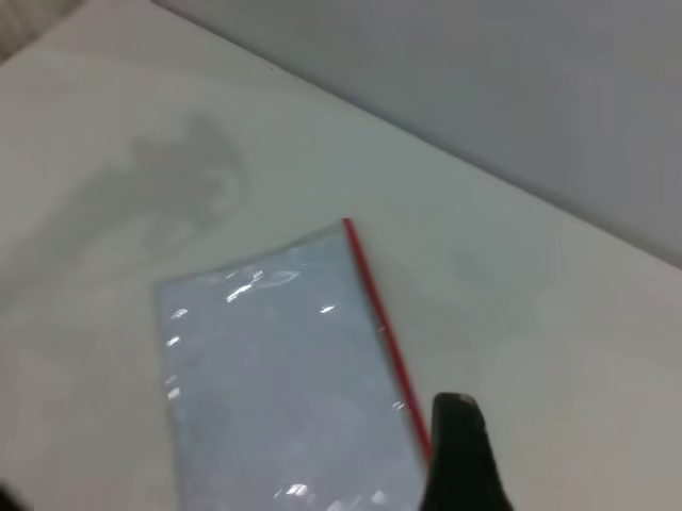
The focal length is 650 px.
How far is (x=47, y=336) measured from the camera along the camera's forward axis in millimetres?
677

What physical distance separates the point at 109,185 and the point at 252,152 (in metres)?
0.172

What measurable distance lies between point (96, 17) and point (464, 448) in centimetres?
97.5

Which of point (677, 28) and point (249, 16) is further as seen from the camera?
point (249, 16)

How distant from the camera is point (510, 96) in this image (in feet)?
2.046

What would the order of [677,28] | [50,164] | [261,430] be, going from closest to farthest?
[677,28], [261,430], [50,164]

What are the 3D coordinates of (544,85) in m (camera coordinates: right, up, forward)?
(0.187, 0.158, 0.586)

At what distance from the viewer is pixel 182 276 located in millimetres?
699

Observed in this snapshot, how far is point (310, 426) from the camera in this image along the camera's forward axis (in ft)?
1.991

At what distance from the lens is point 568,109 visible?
1.936 ft

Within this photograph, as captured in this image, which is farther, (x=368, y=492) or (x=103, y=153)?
(x=103, y=153)

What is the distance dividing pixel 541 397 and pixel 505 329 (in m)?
0.073

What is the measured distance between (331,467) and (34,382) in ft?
1.022

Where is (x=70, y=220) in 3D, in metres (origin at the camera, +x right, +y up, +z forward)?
(-0.303, 0.046, 0.749)

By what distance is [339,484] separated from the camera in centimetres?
57.9

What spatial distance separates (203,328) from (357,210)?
8.35 inches

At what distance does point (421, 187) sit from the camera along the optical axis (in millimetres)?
730

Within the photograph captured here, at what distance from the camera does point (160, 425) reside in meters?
0.620

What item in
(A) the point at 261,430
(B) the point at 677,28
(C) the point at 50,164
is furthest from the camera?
(C) the point at 50,164

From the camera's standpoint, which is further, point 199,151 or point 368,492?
point 199,151

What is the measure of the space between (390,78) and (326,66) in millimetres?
99

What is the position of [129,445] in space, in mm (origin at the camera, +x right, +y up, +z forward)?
(-193, -174, 614)

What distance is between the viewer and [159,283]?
0.698 metres
